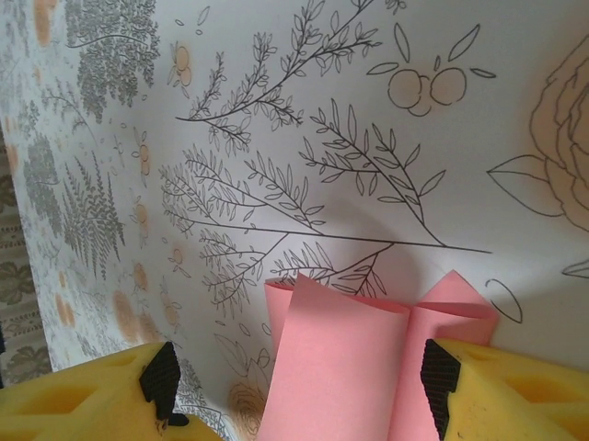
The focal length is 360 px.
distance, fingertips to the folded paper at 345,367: 1.4cm.
